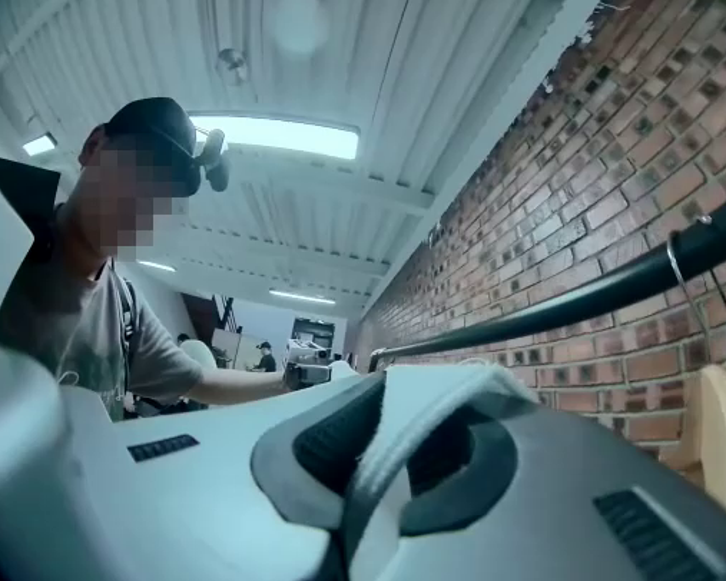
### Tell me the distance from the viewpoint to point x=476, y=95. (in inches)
around 34 inches

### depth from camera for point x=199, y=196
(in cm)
around 209 centimeters

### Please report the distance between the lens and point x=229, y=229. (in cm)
around 270 centimeters

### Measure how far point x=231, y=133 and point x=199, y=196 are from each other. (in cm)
around 164 centimeters

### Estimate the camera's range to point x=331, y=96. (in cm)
around 104 centimeters

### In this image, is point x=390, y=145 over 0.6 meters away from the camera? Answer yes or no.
yes

